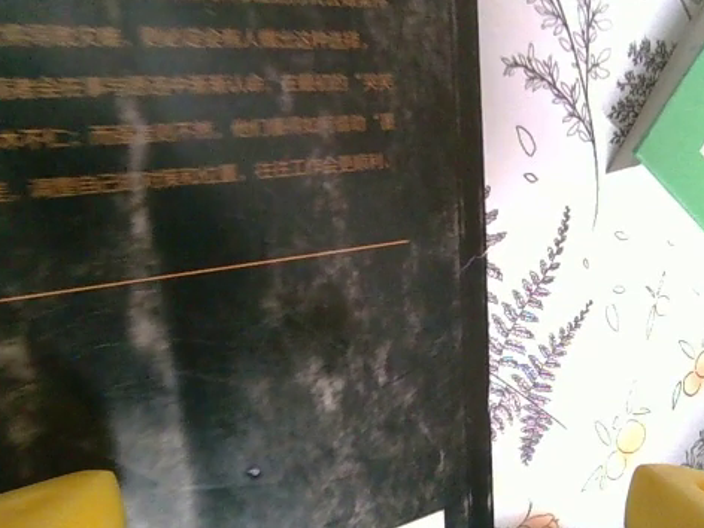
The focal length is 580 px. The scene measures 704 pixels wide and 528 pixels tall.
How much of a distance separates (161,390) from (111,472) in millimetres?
16

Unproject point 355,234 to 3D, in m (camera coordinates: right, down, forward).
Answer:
(0.001, -0.006, 0.115)

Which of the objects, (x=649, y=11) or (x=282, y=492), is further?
(x=649, y=11)

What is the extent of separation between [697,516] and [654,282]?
0.111 metres

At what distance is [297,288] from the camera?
0.111m

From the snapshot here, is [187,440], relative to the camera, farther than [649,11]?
No

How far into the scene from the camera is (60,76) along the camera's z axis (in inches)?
3.60

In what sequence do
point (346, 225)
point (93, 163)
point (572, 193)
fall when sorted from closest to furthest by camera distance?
point (93, 163), point (346, 225), point (572, 193)

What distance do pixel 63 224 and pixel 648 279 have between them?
0.154 m

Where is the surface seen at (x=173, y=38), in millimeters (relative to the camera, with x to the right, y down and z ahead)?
(-30, -38, 98)

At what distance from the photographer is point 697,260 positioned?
17.7 cm

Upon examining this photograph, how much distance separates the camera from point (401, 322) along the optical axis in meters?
0.122

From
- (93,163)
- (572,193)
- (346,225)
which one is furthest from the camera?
(572,193)

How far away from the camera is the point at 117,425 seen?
100 mm

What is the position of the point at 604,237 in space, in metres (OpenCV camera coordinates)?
(0.070, -0.007, 0.160)

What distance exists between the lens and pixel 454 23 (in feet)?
0.407

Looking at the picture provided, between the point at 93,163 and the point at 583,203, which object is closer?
the point at 93,163

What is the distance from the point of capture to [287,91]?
0.107m

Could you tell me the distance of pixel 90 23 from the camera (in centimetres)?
9.3

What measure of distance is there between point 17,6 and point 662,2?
15.5cm

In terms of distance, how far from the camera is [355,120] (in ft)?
0.373

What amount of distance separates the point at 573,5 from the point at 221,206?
104mm
